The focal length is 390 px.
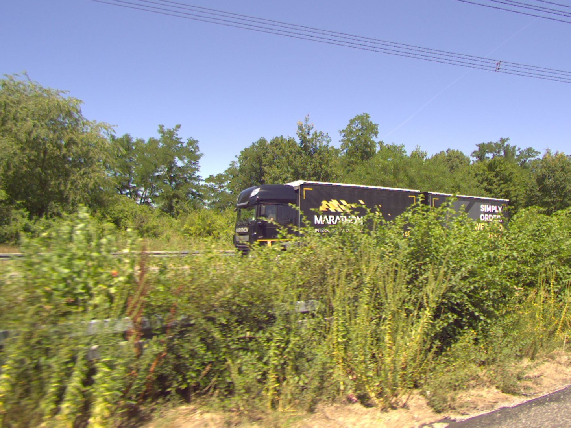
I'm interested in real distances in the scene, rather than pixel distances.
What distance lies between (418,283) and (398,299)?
1.04 meters

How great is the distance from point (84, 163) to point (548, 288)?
97.1 feet

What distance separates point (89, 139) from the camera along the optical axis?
26.8 m

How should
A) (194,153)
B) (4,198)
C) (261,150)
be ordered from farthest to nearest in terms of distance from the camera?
(261,150) → (194,153) → (4,198)

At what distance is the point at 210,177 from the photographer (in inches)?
2192

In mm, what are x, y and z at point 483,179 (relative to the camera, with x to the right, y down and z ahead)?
(22978, -3825, 44018)

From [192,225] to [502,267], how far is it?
86.3 feet

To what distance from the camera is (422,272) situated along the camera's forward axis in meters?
4.05

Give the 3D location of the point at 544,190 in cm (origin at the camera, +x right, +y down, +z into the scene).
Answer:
(3366, -290, 4894)

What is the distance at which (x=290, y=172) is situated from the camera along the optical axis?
33.5m

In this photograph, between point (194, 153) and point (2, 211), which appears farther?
point (194, 153)

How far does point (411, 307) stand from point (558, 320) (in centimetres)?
250

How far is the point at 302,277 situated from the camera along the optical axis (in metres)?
3.73

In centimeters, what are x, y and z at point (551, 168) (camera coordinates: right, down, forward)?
(3429, -564, 4845)

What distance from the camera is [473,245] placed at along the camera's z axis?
4539 mm

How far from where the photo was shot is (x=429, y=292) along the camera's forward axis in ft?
11.4

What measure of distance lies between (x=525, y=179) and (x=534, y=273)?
5673cm

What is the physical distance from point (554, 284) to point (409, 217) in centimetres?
233

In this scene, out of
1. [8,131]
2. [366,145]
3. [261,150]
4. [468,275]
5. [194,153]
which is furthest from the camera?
[261,150]

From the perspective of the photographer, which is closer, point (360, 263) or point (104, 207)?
point (360, 263)

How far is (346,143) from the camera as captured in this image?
174 ft

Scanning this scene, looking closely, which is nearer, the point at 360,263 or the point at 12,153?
the point at 360,263

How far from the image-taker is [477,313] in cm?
409
